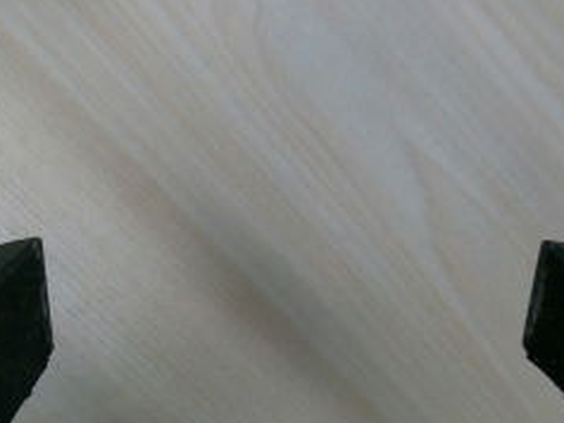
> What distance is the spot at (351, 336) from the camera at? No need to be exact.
7 inches
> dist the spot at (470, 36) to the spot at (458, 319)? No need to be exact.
4 inches
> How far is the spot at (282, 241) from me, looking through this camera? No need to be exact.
7 inches
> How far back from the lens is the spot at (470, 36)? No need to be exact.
7 inches
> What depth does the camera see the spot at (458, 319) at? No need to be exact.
7 inches
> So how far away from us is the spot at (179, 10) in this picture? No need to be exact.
6 inches
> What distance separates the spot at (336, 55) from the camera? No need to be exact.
7 inches
